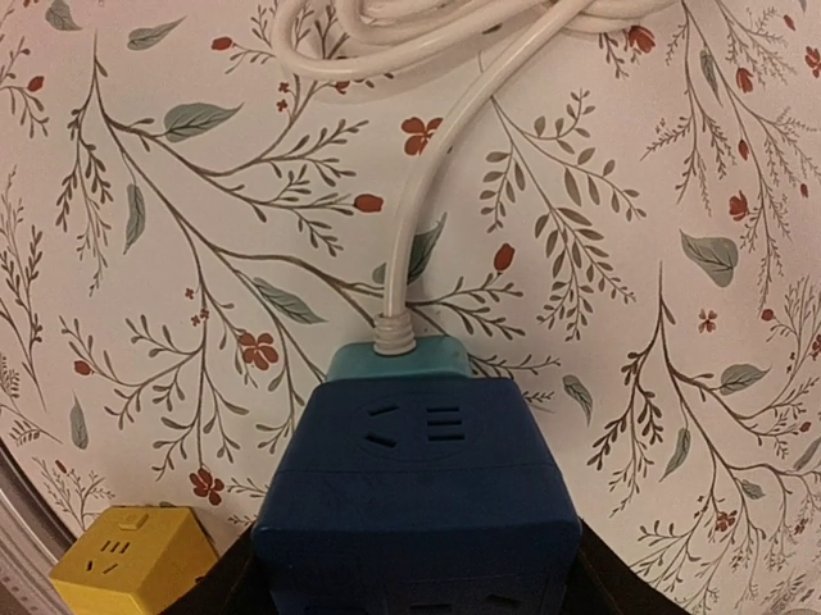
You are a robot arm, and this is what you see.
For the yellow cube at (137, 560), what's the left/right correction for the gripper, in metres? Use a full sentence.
The left/right displacement of the yellow cube at (137, 560) relative to the tool tip is 0.112 m to the left.
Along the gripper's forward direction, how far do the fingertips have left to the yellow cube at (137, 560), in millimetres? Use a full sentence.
Looking down the gripper's axis, the fingertips are behind the yellow cube at (137, 560) by 15 mm.
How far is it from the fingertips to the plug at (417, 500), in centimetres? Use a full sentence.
The distance from the fingertips to the plug at (417, 500) is 2.8 cm.
